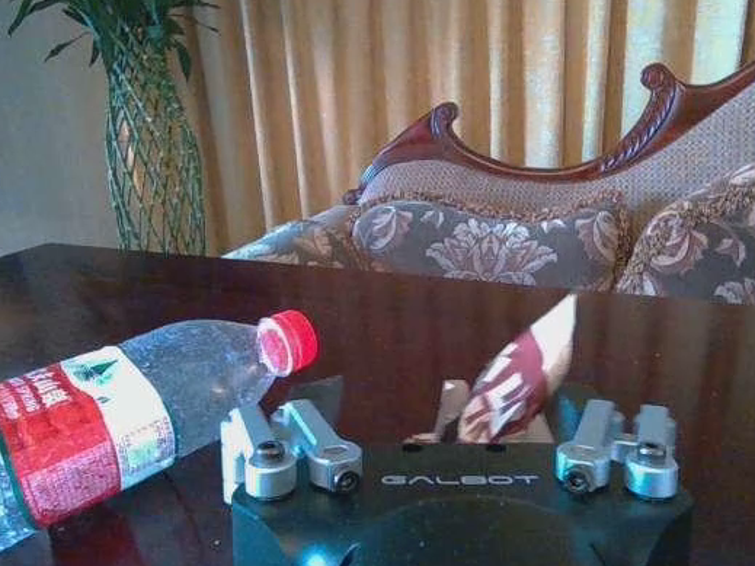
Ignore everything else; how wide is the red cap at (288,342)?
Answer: about 3.0 centimetres
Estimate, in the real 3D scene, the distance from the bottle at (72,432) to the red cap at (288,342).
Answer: about 10.9 centimetres
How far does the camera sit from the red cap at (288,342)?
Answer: about 29.8 centimetres
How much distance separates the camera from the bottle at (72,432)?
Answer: about 21.2 centimetres
